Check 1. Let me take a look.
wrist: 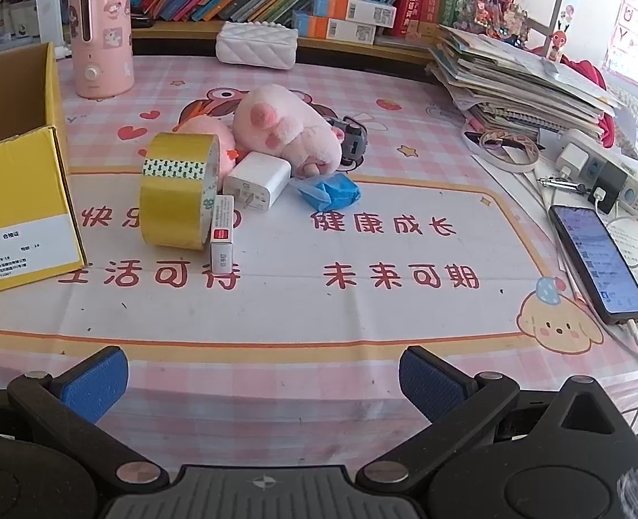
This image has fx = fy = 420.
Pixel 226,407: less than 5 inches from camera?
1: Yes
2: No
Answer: 2
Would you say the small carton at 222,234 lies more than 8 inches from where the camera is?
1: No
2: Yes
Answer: 2
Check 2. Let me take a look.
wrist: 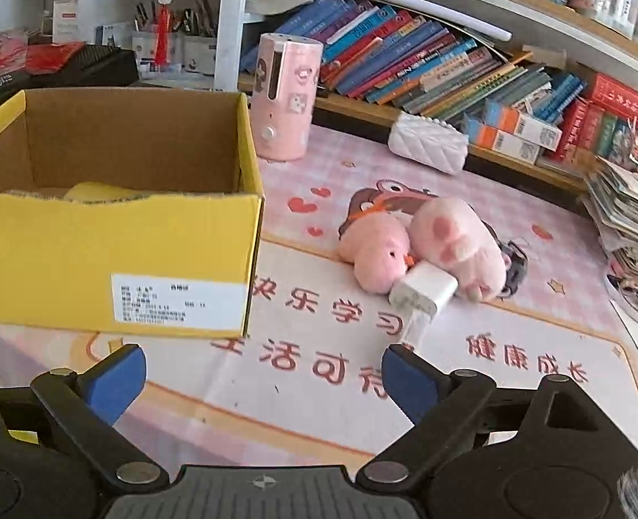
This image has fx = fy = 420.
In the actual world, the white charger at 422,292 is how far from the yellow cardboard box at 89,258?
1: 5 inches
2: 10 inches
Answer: 2
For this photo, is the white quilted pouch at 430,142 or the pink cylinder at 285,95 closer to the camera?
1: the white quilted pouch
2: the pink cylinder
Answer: 2
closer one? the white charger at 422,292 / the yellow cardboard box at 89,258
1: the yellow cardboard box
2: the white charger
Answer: 1
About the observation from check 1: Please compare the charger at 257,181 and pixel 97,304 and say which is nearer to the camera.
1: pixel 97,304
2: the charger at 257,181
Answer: 1
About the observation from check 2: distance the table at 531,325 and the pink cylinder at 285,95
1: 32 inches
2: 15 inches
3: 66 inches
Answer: 2
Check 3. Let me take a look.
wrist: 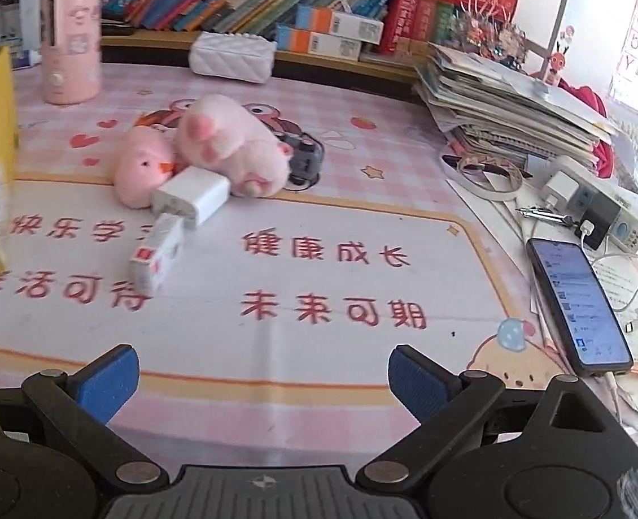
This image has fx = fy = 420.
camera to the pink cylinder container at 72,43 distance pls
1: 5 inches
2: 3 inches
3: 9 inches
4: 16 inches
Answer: 4
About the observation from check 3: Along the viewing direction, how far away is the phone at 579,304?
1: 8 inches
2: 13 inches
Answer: 2
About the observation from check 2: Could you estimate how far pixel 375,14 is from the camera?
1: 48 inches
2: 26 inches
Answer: 2
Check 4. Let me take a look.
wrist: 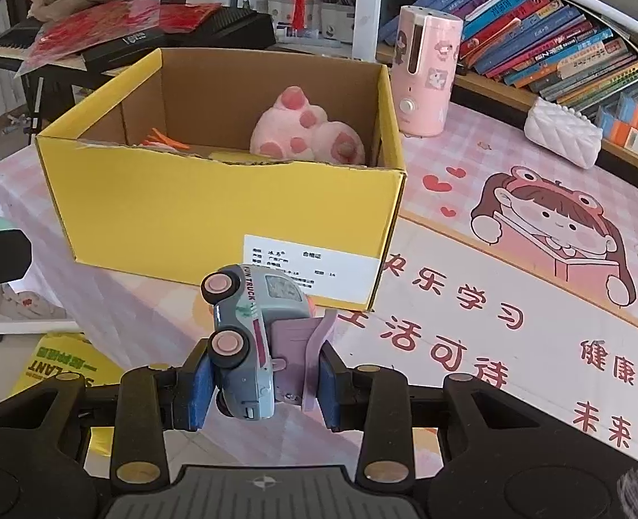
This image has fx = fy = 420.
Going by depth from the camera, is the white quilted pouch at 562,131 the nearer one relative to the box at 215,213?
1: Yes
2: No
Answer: 2
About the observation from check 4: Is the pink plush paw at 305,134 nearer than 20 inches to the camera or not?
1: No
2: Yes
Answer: 2
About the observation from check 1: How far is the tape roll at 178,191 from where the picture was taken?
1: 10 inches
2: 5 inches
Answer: 1
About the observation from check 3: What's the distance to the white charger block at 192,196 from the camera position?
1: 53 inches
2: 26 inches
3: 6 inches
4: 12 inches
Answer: 4
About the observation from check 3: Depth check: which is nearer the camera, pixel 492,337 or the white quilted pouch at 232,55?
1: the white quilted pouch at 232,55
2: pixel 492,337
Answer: 2
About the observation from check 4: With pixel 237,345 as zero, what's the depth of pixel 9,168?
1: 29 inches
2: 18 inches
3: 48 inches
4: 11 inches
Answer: 4
